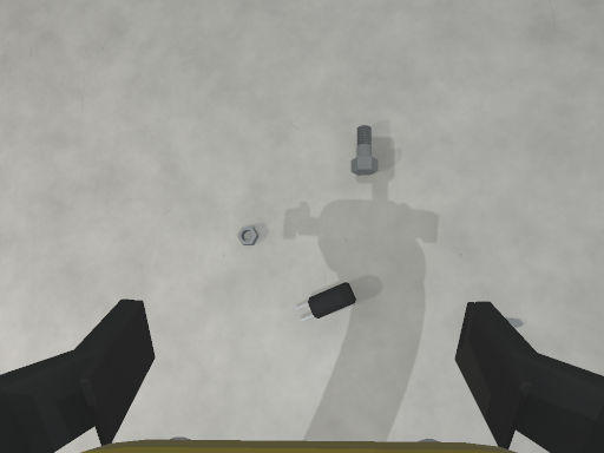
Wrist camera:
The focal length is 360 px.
- the spot at pixel (602, 20) depth: 39.4 centimeters
- the spot at pixel (586, 69) distance from viewpoint: 38.8 centimeters
- real distance the plug near (330, 301) to the bolt near (363, 153): 15.7 centimeters
- the plug near (330, 301) depth value: 36.1 centimeters
